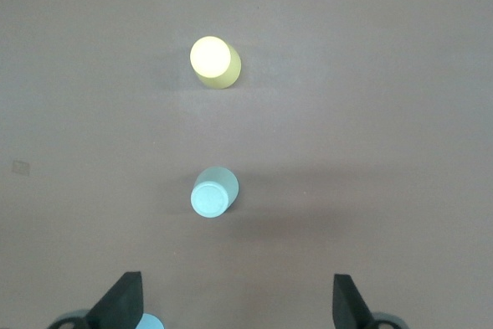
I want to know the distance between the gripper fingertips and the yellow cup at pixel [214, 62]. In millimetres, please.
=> Something like 351 mm.
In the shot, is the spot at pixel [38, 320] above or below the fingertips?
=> In the shot, the spot at pixel [38, 320] is below the fingertips.
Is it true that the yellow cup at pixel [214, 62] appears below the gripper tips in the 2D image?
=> No.
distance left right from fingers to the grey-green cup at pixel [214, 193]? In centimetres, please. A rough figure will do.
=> For the grey-green cup at pixel [214, 193]: 6 cm to the left.
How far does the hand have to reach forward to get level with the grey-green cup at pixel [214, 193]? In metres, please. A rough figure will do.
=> Roughly 0.32 m ahead of the tips.
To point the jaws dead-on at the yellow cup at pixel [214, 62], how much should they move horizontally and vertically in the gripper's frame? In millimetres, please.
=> The alignment correction needed for the yellow cup at pixel [214, 62] in the gripper's own frame is 52 mm to the left and 166 mm up.
